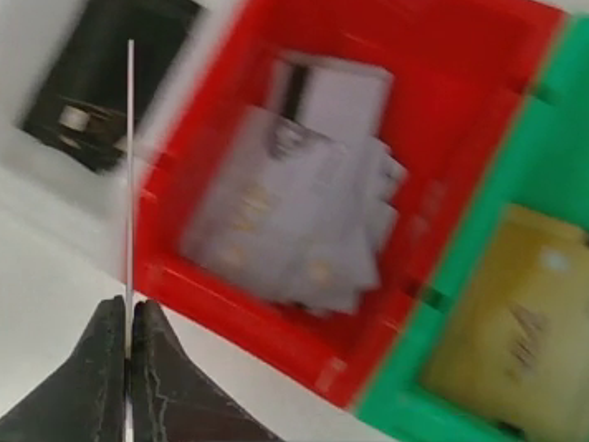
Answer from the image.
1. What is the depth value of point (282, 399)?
Close to 14.2 inches.
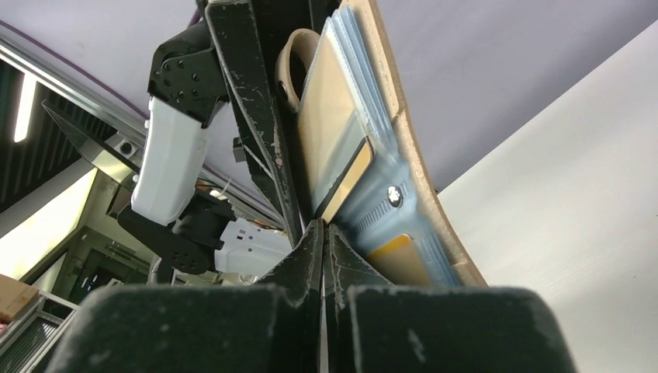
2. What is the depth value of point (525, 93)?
Close to 23.4 inches.
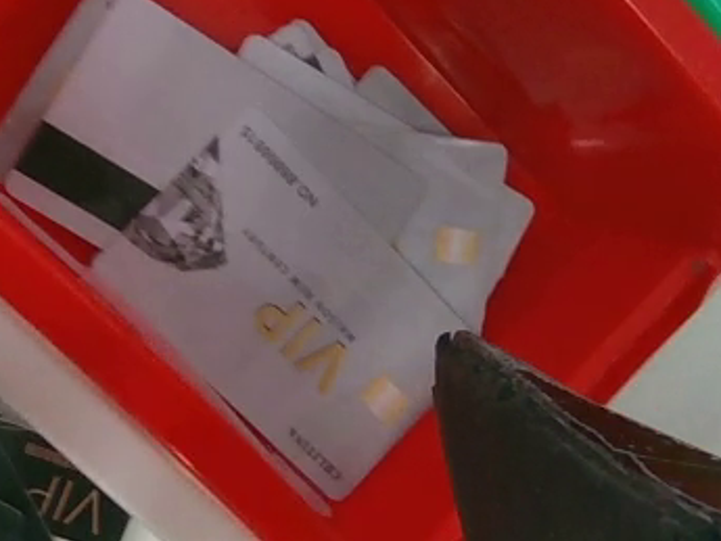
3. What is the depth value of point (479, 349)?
Close to 5.4 inches.
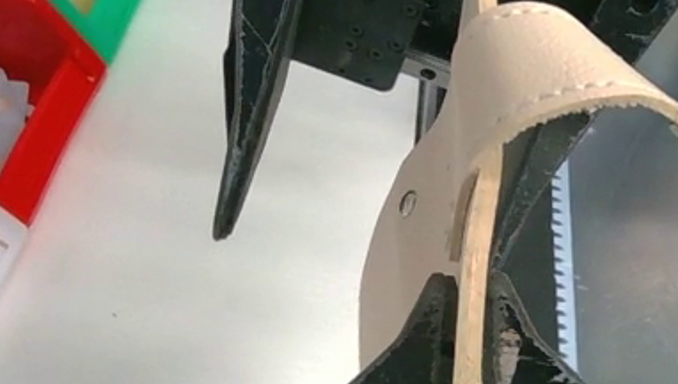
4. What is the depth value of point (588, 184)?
Close to 24.3 inches.
